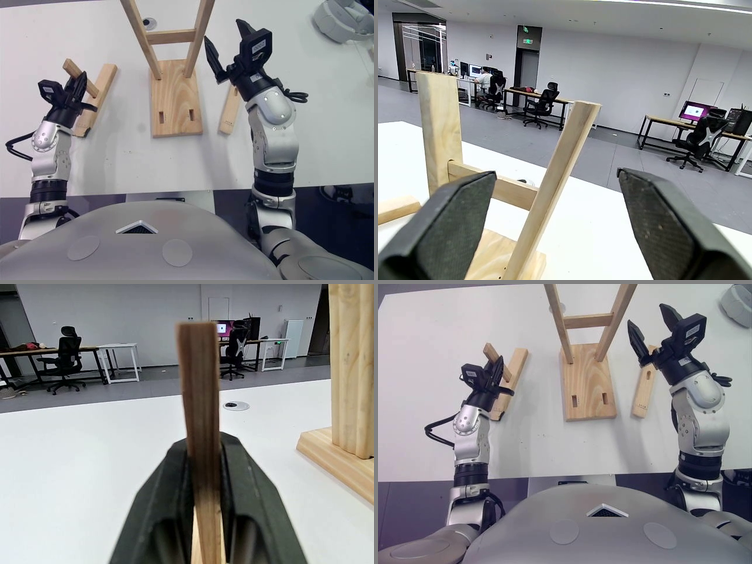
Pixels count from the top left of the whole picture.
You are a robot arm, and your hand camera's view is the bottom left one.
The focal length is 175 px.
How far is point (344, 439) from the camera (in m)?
0.173
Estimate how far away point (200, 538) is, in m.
0.091
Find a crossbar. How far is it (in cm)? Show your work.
Location: (201, 436)
Edge pixels: (187, 444), (220, 441)
Size in pixels = sqrt((220 - 187)^2 + (444 - 441)^2) = 33 px
True size: about 1.3 cm
Depth = focal length * true size / size in pixels = 175 * 1.3 / 33 = 6.9 cm
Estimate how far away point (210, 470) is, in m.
0.070
